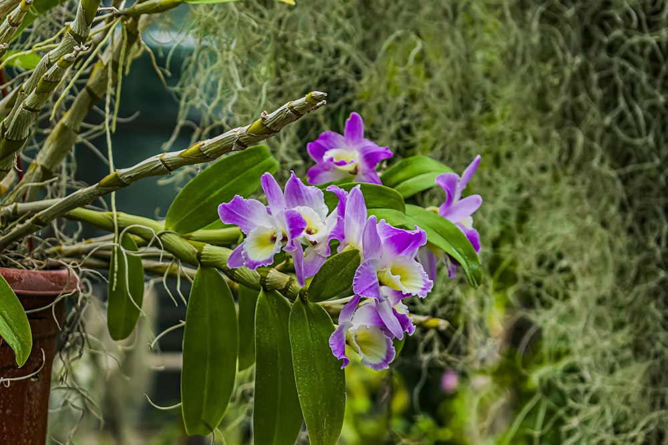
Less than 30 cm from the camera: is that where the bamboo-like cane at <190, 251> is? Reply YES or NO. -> NO
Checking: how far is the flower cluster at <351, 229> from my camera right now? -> 58.6 cm
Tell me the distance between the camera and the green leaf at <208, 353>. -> 62.4 cm
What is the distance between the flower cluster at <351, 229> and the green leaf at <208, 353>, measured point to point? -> 13.7 cm
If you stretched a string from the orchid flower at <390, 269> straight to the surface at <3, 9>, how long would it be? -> 31.2 cm
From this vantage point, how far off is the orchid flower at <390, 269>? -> 58.1 cm
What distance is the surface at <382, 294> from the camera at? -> 57.2 cm
